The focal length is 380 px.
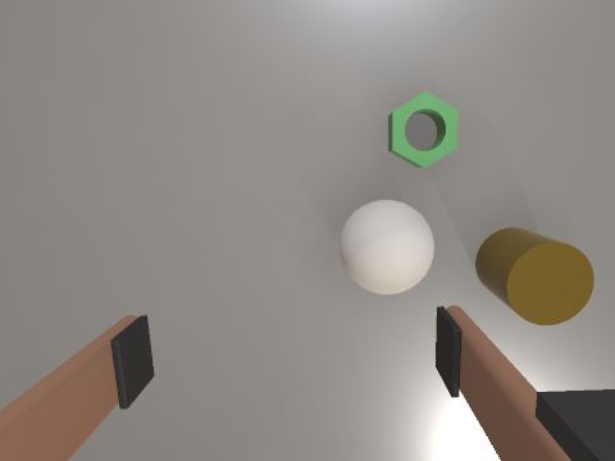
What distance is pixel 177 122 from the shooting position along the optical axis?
251 mm

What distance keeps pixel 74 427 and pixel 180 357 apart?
0.212 m

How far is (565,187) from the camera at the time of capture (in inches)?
9.33

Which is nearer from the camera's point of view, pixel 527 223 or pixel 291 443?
pixel 527 223

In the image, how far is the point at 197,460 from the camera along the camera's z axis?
0.965 feet

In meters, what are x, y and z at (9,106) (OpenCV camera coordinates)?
(-0.189, -0.079, 0.258)

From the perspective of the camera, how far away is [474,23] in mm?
225

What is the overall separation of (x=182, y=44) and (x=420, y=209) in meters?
0.184

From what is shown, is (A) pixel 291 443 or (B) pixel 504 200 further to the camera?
(A) pixel 291 443

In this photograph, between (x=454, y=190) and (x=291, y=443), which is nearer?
(x=454, y=190)

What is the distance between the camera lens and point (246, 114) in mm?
246

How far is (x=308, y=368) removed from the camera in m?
0.274

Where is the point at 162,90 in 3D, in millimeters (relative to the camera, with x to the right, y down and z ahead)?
(-91, -89, 248)

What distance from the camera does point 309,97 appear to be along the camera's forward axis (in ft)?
0.790

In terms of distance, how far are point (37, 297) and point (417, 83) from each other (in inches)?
11.65

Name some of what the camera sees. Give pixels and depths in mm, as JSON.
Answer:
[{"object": "ball", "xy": [386, 246], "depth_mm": 197}, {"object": "nut", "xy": [442, 124], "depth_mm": 223}, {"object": "cylinder", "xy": [536, 275], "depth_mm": 200}]

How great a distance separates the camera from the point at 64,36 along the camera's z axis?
247 mm

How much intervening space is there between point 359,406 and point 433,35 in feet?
0.848
